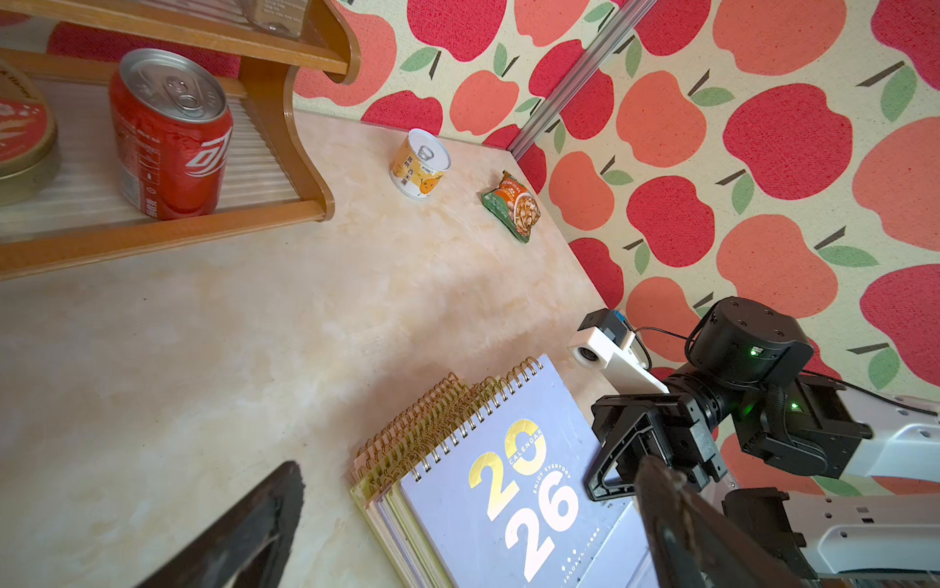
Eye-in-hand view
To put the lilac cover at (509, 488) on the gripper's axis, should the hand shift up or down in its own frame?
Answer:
down
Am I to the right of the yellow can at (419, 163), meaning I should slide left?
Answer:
yes
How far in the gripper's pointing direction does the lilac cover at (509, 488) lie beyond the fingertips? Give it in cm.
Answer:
9.3 centimeters
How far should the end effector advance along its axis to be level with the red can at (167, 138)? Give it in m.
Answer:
0.169 meters
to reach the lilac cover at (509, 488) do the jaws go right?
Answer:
yes
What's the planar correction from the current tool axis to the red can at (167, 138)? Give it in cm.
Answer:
19.3 centimeters left; 7.3 centimeters up
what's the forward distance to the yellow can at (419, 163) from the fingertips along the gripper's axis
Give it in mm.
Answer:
427 millimeters
